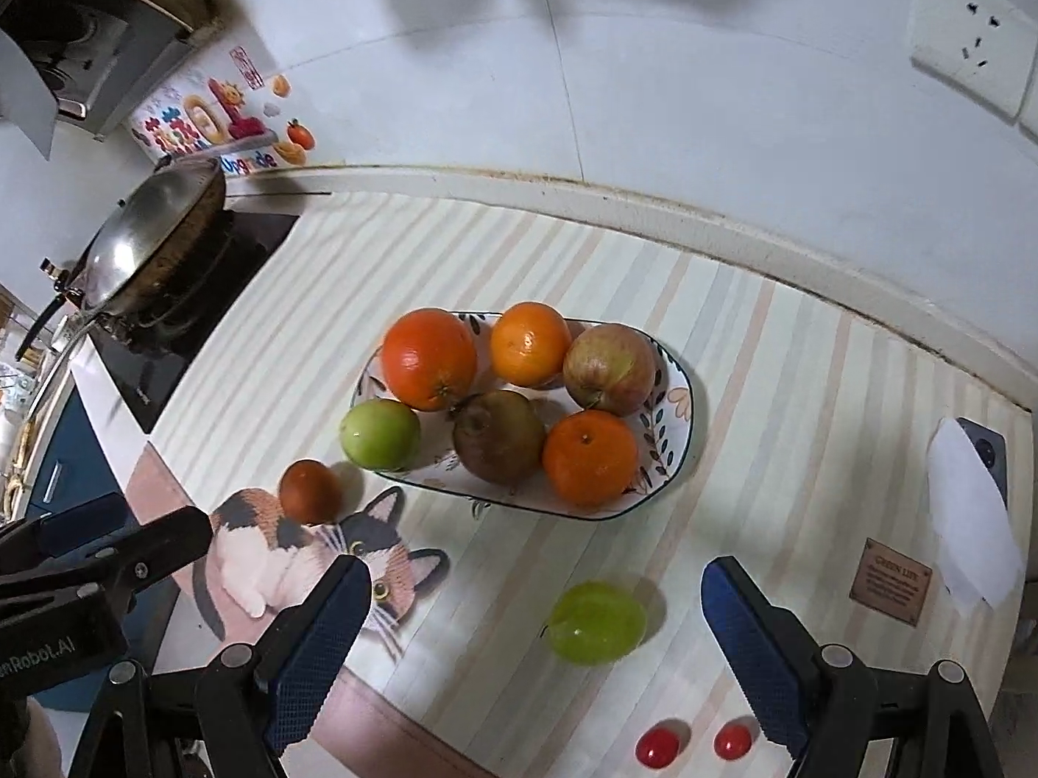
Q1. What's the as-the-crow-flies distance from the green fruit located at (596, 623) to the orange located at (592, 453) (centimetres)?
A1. 10.3

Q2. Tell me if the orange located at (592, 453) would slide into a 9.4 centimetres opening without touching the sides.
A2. yes

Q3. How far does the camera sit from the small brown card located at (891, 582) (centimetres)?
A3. 24.7

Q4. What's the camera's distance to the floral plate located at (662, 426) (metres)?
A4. 0.320

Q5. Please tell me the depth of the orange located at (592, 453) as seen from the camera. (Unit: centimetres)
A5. 27.9

